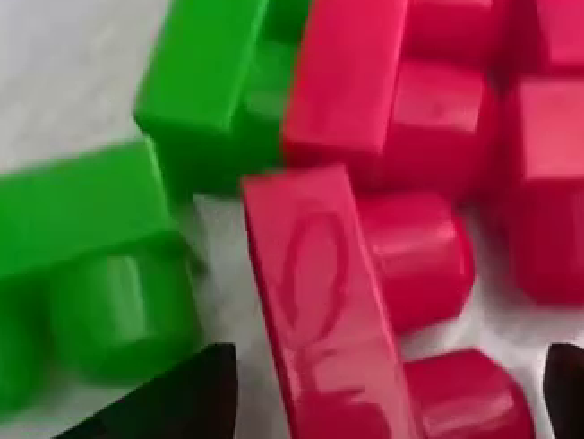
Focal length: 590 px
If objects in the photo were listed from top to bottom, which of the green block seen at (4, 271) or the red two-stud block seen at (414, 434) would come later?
the red two-stud block
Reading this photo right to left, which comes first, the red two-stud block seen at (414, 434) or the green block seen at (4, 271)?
the red two-stud block
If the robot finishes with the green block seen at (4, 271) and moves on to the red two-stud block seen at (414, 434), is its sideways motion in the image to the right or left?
right
